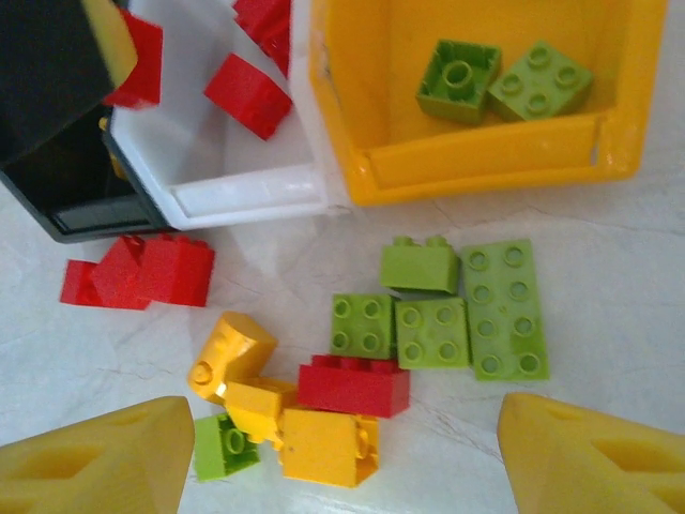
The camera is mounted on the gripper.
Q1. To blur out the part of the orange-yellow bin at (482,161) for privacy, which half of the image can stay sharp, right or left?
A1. left

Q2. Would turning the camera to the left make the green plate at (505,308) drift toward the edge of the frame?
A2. yes

